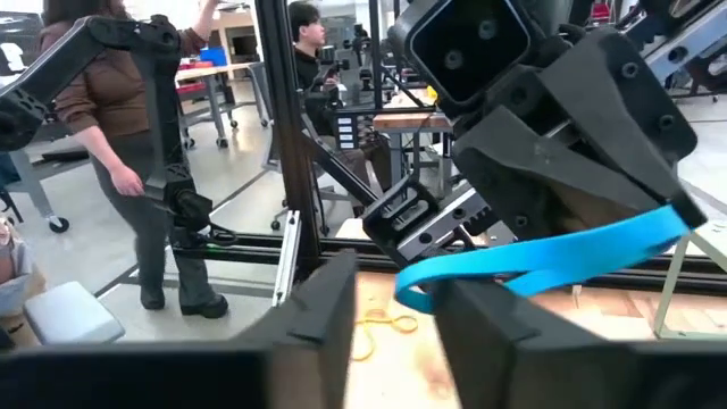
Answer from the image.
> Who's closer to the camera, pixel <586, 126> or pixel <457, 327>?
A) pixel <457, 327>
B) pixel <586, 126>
A
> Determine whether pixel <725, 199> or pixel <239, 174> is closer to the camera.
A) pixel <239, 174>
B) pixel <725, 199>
B
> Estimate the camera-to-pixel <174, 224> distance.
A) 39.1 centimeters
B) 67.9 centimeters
B
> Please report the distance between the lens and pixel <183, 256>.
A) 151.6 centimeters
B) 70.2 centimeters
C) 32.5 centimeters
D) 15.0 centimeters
B
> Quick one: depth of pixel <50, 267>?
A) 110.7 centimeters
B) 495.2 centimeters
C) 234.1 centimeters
C
